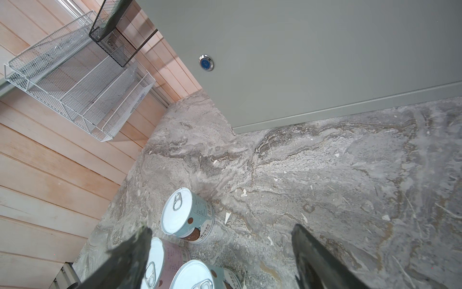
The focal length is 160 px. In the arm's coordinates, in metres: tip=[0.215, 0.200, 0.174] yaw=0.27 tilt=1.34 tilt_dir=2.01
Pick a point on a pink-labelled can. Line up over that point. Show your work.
Pink-labelled can: pixel (169, 256)
Spot straight below the gripper: (301, 277)
Error right in the image ≈ -0.171 m
Error up in the image ≈ 0.035 m
Image right, in the arm's axes = (cos(yaw), sin(yaw)) = (cos(0.27), sin(0.27)) = (0.964, 0.267)
Image up, in the arm's axes = (-sin(yaw), cos(yaw)) = (-0.267, 0.964)
Move = error right × image right + error up × image up = -0.171 × (0.964, 0.267) + 0.035 × (-0.267, 0.964) = (-0.174, -0.012) m
New position = tip + move = (0.215, 0.200) + (-0.174, -0.012) = (0.041, 0.188) m
Distance to move = √((-0.174)² + (-0.012)²) = 0.174 m
Lined up already (within 0.02 m)? 0.174 ≥ 0.02, so no
